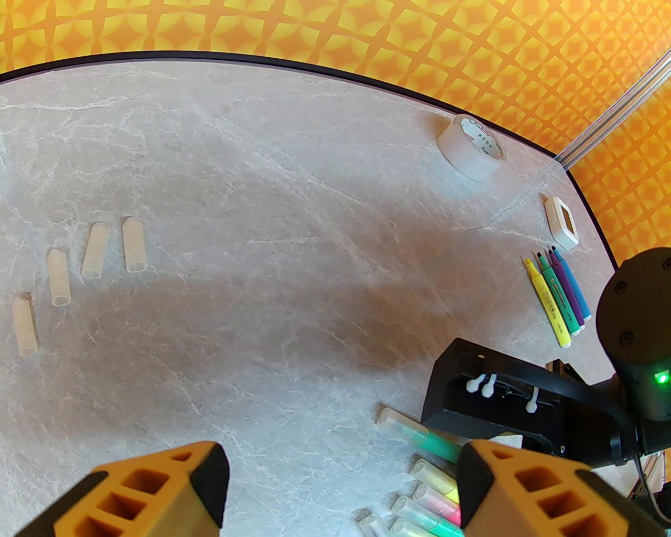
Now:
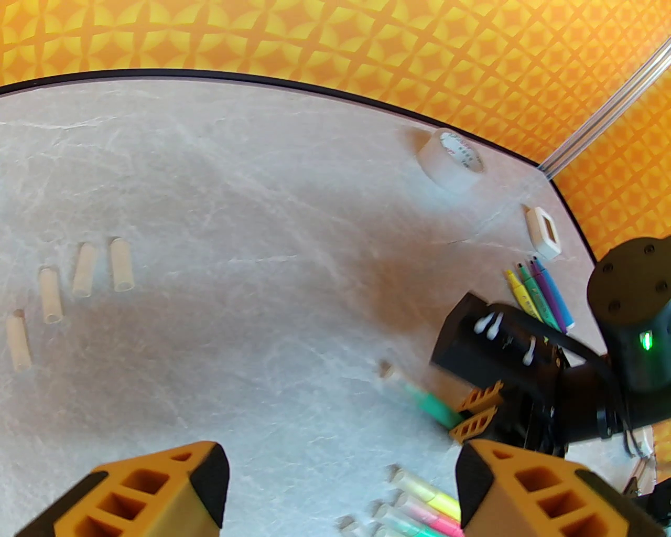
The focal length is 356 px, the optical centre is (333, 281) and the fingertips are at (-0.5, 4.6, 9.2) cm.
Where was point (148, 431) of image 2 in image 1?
[159, 418]
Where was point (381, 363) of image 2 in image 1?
[402, 349]
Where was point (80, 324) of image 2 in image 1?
[89, 307]
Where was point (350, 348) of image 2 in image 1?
[371, 334]
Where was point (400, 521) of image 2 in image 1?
[417, 514]
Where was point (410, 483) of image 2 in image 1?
[428, 474]
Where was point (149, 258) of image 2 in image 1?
[163, 238]
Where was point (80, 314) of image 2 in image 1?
[90, 296]
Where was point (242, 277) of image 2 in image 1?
[261, 259]
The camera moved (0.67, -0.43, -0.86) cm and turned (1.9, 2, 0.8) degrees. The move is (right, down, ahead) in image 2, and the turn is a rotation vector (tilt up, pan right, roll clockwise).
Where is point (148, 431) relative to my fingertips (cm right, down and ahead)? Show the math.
Same point in image 1: (159, 418)
Lens distortion: small
With the camera's turn undone = (159, 418) rotated by (-1.9, -2, -0.8) degrees = (143, 437)
Disparity in y = 437 - 431 = 6 px, too small to triangulate
Estimated depth ~ 18.2 cm
Right of the camera ~ -11.6 cm
Down from the camera ~ 9.3 cm
From the fingertips = (right, down, depth) - fingertips = (-11.6, 9.3, 18.2) - (-0.5, 4.6, 9.2) = (-11.1, 4.7, 9.0) cm
Between the fingers? no
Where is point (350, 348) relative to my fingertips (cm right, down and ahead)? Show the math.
Same point in image 1: (371, 334)
Lens distortion: small
With the camera's turn undone = (371, 334) rotated by (-1.9, -2, -0.8) degrees = (359, 345)
Disparity in x = 359 - 350 = 9 px, too small to triangulate
Estimated depth ~ 27.2 cm
Right of the camera = (x - centre x) * depth / focal length = (350 - 333) * 27.2 / 356 = 1.3 cm
Down from the camera = (y - centre y) * depth / focal length = (348 - 281) * 27.2 / 356 = 5.1 cm
From the fingertips = (right, down, depth) - fingertips = (1.3, 5.1, 27.2) - (-0.5, 4.6, 9.2) = (1.8, 0.5, 18.0) cm
Between the fingers? no
